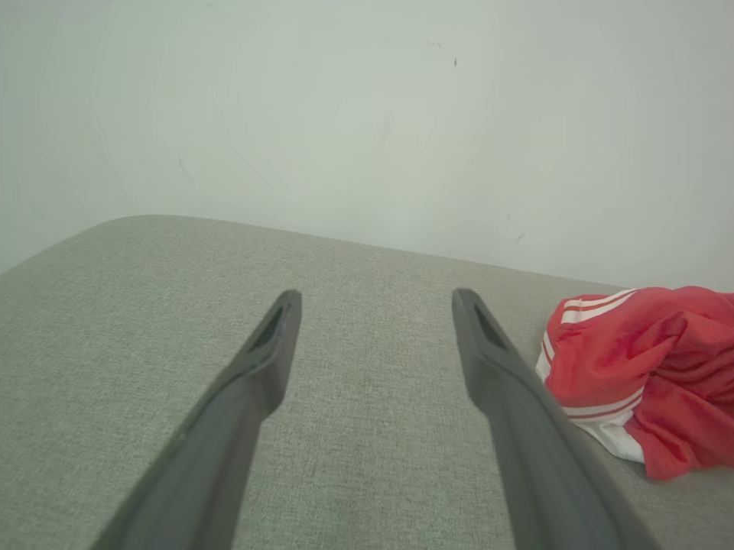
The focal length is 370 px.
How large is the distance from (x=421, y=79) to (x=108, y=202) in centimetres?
57.4

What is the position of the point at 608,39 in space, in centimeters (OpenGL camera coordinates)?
(34.9, 34.1, -52.5)

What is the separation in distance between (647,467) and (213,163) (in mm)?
668

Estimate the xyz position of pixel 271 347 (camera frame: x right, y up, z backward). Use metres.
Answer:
(-0.022, -0.017, -0.086)

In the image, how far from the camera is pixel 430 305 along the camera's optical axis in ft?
1.201

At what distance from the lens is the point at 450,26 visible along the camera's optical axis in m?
0.530

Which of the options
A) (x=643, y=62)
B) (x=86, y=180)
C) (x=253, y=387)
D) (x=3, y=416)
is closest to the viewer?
(x=253, y=387)

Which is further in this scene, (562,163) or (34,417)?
(562,163)

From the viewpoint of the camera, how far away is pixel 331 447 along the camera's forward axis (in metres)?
0.217

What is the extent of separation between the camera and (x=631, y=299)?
0.883 ft

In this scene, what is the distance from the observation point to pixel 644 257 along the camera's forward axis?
658 mm

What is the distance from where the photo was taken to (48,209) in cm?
66.9

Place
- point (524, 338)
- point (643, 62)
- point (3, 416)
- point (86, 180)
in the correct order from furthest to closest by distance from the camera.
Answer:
point (86, 180), point (643, 62), point (524, 338), point (3, 416)

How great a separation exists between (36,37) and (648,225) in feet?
3.411

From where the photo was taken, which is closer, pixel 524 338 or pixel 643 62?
pixel 524 338

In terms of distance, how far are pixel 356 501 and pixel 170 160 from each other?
24.59 inches

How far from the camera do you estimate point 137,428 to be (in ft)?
0.694

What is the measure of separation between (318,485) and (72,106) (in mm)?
713

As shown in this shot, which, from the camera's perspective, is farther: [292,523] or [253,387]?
[292,523]

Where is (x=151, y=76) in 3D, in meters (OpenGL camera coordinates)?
(-0.330, 0.306, -0.573)

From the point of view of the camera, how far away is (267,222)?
2.175 feet

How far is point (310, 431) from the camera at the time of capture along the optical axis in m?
0.224

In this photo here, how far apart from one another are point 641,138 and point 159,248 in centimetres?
71.2
